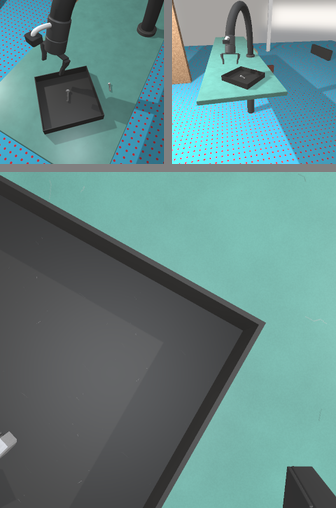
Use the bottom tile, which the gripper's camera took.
What depth would a depth sensor at the camera report for the tray at pixel (16, 343)?
Answer:
Approx. 0.231 metres
For this image, determine the depth of the surface at (8, 392).
Answer:
Approx. 0.230 metres
The surface at (80, 464) — depth?
Answer:
Approx. 0.230 metres
Say how far the tray at pixel (16, 343) is from the surface at (80, 464).
Answer:
Approx. 0.069 metres
The surface at (267, 226) is how far from the camera?
Answer:
Approx. 0.244 metres
